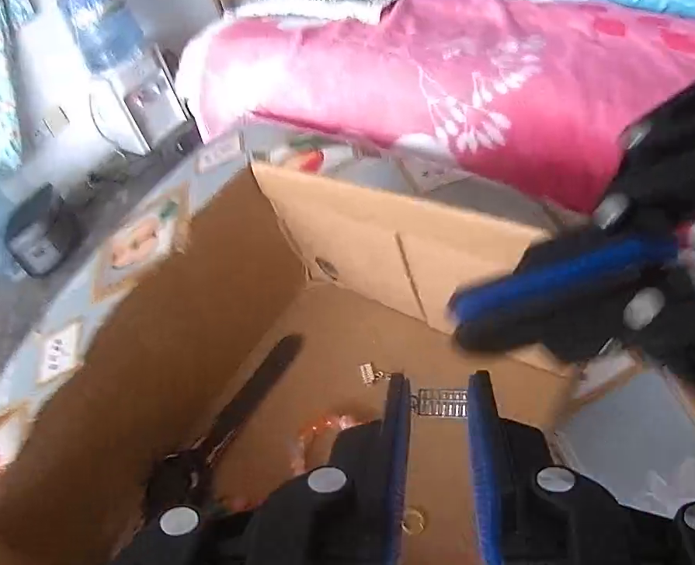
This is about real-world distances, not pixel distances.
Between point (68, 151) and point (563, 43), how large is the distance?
1.96 m

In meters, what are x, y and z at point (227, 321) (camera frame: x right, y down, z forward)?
(-0.082, 0.026, 0.318)

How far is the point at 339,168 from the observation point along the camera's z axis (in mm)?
474

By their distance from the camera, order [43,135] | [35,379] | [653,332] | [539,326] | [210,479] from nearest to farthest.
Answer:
[653,332]
[539,326]
[210,479]
[35,379]
[43,135]

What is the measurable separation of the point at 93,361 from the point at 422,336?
21.3 cm

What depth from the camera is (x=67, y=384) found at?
0.24 m

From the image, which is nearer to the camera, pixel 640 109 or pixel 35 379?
pixel 640 109

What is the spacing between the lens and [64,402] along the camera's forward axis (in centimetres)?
23.5

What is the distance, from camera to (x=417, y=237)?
255mm

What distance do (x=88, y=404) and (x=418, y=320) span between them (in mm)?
225

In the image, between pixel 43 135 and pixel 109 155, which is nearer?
pixel 43 135

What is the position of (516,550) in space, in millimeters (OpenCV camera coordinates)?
(26, 46, 68)

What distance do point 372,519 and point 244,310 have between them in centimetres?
26.0

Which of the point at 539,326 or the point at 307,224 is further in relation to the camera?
the point at 307,224

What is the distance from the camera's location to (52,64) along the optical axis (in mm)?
1535

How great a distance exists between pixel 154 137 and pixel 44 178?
0.53m

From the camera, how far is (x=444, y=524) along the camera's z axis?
0.784ft

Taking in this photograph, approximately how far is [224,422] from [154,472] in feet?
0.21

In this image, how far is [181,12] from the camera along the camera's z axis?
185.2cm

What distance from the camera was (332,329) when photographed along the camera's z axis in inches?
13.65

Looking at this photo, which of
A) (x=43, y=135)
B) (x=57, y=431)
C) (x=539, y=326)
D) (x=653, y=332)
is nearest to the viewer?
(x=653, y=332)

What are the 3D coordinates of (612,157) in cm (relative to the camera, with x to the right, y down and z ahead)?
(22.3, -10.9, 35.4)

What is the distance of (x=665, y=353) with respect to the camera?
8.7 cm
